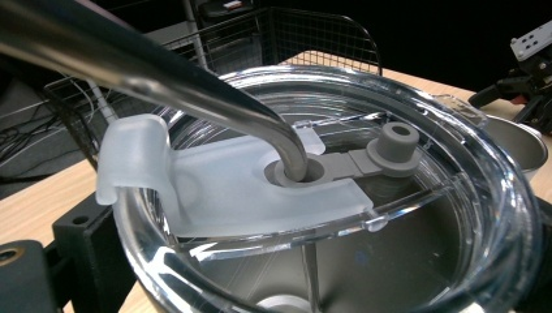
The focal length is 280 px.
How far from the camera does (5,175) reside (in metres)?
1.510

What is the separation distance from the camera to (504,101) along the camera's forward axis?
479 millimetres

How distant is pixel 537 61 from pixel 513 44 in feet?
0.112

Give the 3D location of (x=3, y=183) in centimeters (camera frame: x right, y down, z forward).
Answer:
(-140.8, 13.6, 144.8)

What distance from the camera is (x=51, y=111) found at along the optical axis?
78.90 inches

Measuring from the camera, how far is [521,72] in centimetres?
40.9

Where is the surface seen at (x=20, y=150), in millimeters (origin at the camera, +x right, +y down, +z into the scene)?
(-1532, -37, 1677)

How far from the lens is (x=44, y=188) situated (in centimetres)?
41.6

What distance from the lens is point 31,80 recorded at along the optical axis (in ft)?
5.979

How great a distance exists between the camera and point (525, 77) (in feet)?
1.293

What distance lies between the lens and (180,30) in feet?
6.954

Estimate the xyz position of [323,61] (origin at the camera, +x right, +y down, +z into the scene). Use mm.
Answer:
(112, -224, 667)

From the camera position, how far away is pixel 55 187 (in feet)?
1.370
